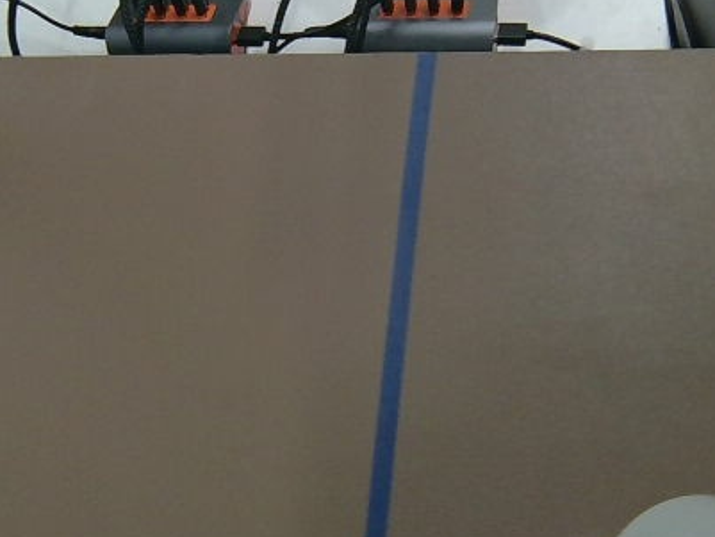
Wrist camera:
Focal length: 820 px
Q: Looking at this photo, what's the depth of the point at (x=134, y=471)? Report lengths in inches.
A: 16 in.
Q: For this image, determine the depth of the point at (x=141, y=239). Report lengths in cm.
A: 44 cm.
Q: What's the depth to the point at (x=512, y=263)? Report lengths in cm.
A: 40 cm.
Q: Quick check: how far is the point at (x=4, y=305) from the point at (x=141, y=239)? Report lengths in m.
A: 0.08 m.
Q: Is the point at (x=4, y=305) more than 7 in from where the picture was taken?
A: Yes.
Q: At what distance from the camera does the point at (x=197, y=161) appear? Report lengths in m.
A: 0.45 m.
